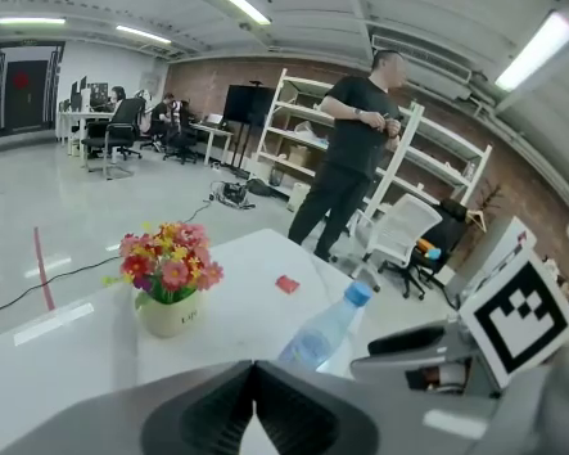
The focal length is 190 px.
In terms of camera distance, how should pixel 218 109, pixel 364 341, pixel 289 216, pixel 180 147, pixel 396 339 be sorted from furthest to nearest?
pixel 218 109 > pixel 180 147 > pixel 289 216 > pixel 364 341 > pixel 396 339

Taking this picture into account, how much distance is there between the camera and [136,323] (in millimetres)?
260

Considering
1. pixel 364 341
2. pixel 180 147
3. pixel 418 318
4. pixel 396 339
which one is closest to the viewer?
pixel 396 339

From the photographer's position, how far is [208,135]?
4052mm

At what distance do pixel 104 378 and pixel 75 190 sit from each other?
215.2 cm

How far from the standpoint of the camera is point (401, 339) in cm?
18.3

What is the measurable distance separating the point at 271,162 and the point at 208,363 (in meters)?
3.529

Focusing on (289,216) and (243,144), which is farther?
(243,144)

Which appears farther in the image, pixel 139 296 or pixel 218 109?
pixel 218 109

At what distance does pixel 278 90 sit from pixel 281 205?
1.817 meters

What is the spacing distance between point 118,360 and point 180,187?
2.333m

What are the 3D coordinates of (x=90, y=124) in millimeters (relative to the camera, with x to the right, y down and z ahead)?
(-2209, -1397, 1560)

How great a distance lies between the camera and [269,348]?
33.9 cm

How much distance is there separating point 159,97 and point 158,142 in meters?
2.196

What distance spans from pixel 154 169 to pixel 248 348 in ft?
10.215

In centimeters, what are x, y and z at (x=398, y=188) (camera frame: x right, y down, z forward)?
(177.7, -64.7, 292.7)

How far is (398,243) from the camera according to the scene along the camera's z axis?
1.569 m

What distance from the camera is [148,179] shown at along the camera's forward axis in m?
2.077

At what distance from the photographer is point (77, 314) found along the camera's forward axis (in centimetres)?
20.6

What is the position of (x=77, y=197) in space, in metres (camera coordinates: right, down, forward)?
(-1.822, -0.378, 1.182)

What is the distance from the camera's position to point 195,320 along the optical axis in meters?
0.326

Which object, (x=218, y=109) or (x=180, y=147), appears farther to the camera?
(x=218, y=109)

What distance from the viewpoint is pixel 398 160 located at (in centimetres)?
233.2
